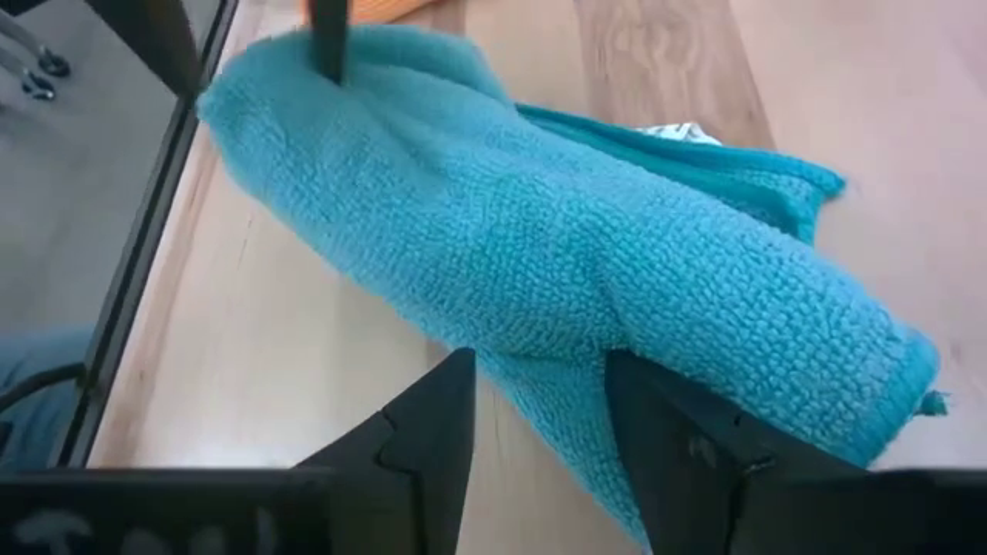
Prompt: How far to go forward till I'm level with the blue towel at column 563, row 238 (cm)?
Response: 0.7 centimetres

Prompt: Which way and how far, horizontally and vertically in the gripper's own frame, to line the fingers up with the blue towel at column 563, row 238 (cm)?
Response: 0.4 centimetres right; 2.6 centimetres up

